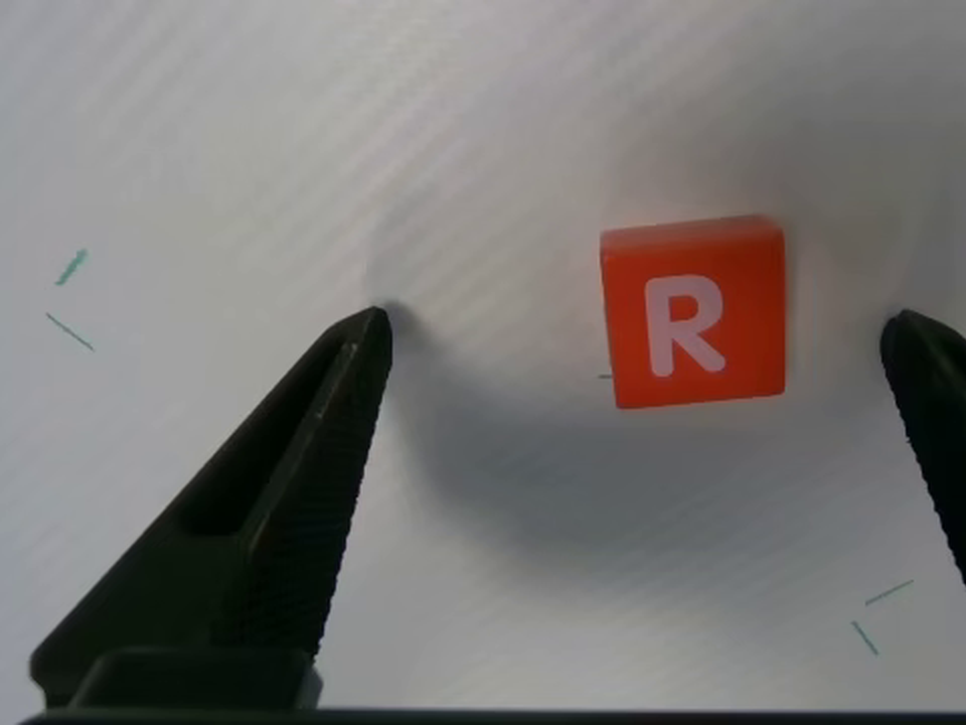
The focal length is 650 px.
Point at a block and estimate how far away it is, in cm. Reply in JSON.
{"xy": [693, 274], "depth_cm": 9.8}
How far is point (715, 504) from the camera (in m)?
0.131
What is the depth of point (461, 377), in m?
0.123
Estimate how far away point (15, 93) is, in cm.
10.6
